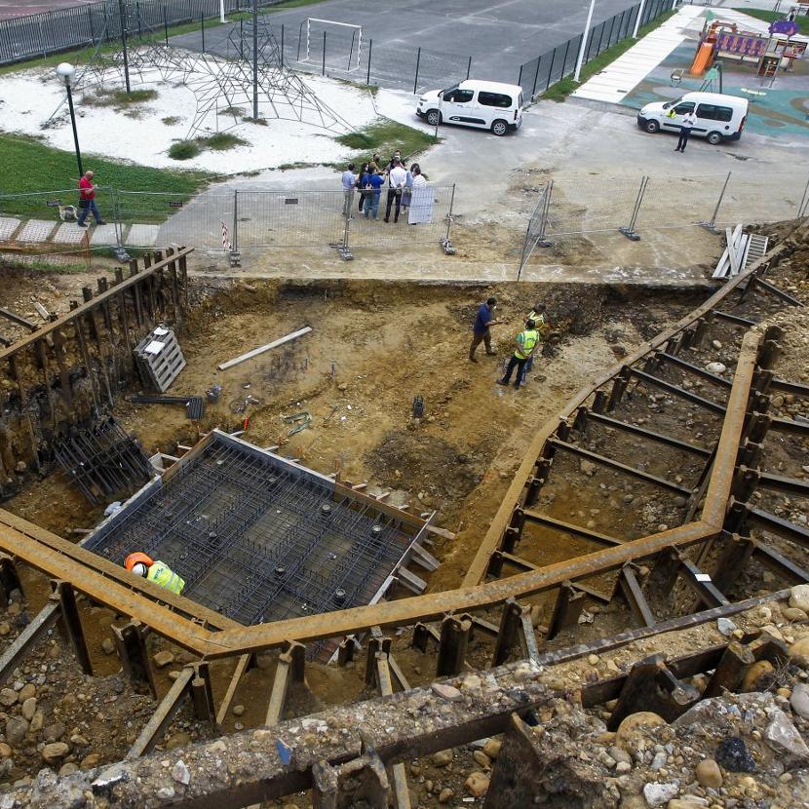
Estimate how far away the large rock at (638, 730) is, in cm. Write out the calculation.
Edge pixels: (619, 747), (654, 713)
Real size ≈ 28.3 cm
Size in pixels = sqrt((654 - 619)^2 + (747 - 713)^2) = 49 px
Focal length ≈ 690 px
Depth = focal length * real size / size in pixels = 690 * 28.3 / 49 = 398.5 cm
